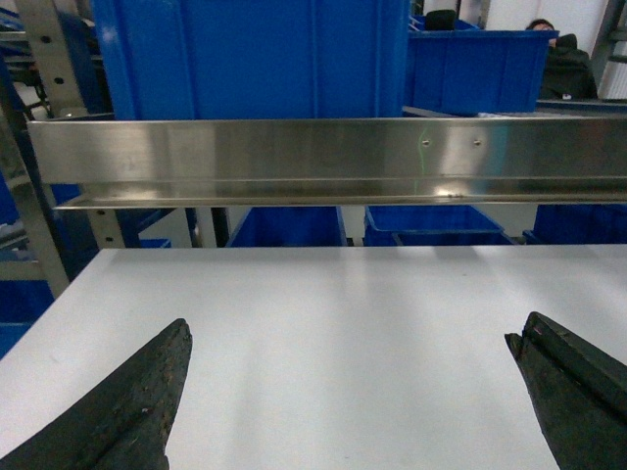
which farther the large blue crate at (251, 59) or pixel (511, 258) ... pixel (511, 258)
which farther pixel (221, 430) or pixel (262, 292) ... pixel (262, 292)
which farther pixel (602, 355) or pixel (39, 407) ... pixel (39, 407)
which farther pixel (554, 235) or pixel (342, 334) ... pixel (554, 235)
measured distance the large blue crate at (251, 59) to pixel (39, 407) (centimeters) ... 38
distance between pixel (262, 292) and pixel (511, 258) (centimeters) ... 33
straight-line distance pixel (554, 235) to pixel (221, 430) (centimeters) ... 100
